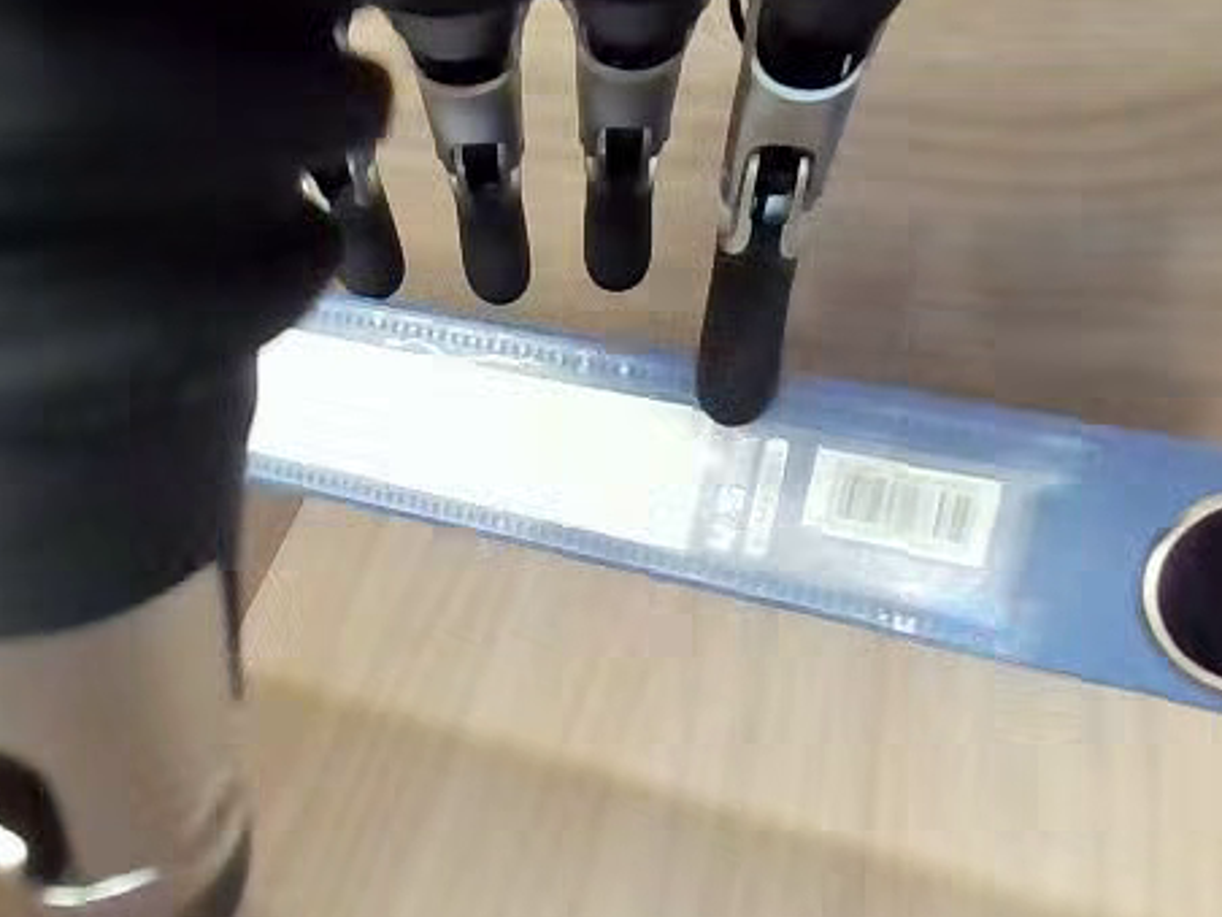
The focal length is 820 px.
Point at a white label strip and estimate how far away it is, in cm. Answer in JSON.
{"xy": [936, 515], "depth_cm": 14.8}
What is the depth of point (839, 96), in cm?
11.5
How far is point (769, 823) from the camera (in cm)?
28.9
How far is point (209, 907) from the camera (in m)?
0.091
